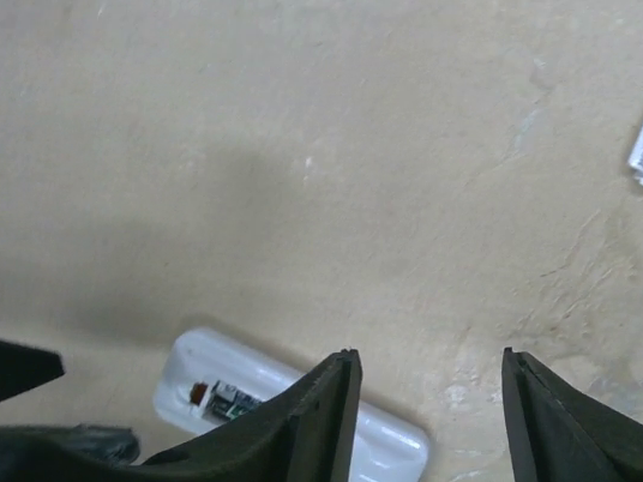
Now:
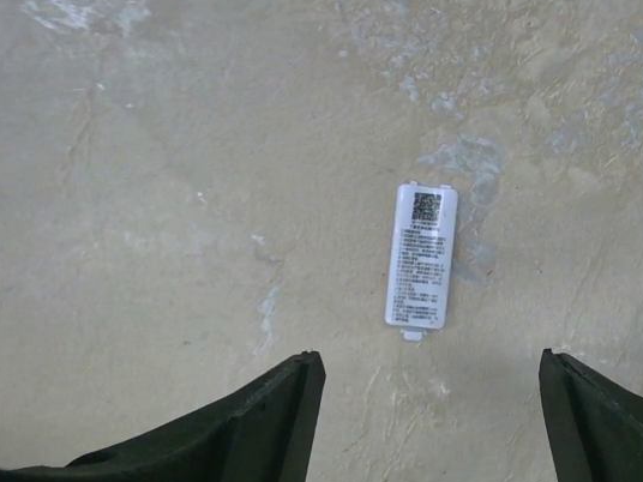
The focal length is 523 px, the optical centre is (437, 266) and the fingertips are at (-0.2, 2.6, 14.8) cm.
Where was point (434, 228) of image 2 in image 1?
out of view
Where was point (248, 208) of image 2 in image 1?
[540, 34]
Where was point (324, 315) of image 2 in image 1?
[570, 147]
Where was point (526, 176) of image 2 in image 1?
out of view
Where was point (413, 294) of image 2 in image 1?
out of view
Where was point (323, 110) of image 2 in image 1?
out of view
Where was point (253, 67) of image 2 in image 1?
out of view
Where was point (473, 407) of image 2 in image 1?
out of view
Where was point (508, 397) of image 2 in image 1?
out of view
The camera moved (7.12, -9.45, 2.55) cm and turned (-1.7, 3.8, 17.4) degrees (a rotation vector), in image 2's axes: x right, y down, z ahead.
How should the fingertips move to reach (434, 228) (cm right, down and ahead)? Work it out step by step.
Match in image 1: out of view, so can't triangulate
Estimated depth ≈ 20.6 cm
Right of the camera = (x − centre x) × depth ÷ focal length = (434 − 437) × 20.6 ÷ 523 = -0.1 cm
Down from the camera = (y − centre y) × depth ÷ focal length = (228 − 266) × 20.6 ÷ 523 = -1.5 cm
Offset = (right, down, depth) − fingertips = (-0.1, -1.5, 20.6) − (-0.2, 2.6, 14.8) = (0.1, -4.1, 5.8) cm
Would the fingertips close on that exact spot? no
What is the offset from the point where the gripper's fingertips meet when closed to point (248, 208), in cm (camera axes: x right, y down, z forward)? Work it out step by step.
Match in image 1: (540, 34)
Lens distortion: small
Corrected for the turn = (540, 34) rotated by (1.7, -3.8, -17.4) degrees = (429, 2)
Parallax in y = 2 − 208 = -206 px
Pixels from centre = 2 − 266 = -264 px
Depth = (focal length × move down − pixels from centre × move ahead) ÷ parallax = (523 × (-9.45) − (-264) × 2.55) ÷ (-206) = (-4942.35 − (-673.2)) ÷ (-206) = -4269.15 ÷ (-206) = 20.7 cm
Right of the camera = (x − centre x) × depth ÷ focal length = (248 − 437) × 20.7 ÷ 523 = -7.5 cm
Down from the camera = (y − centre y) × depth ÷ focal length = (208 − 266) × 20.7 ÷ 523 = -2.3 cm
Offset = (right, down, depth) − fingertips = (-7.5, -2.3, 20.7) − (-0.2, 2.6, 14.8) = (-7.3, -4.9, 5.9) cm
Would the fingertips close on that exact spot? no
